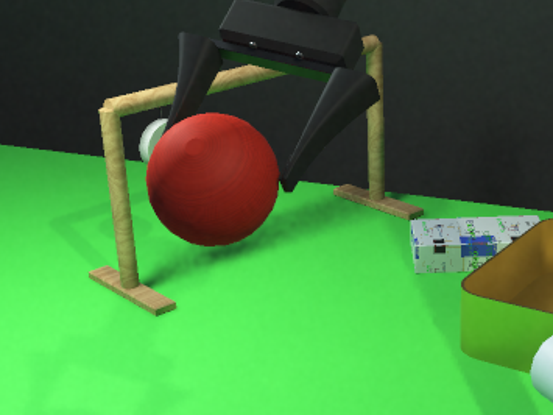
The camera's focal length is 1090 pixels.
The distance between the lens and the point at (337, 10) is 73 cm.
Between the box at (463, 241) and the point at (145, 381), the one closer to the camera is the point at (145, 381).
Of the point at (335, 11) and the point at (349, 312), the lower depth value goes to the point at (335, 11).
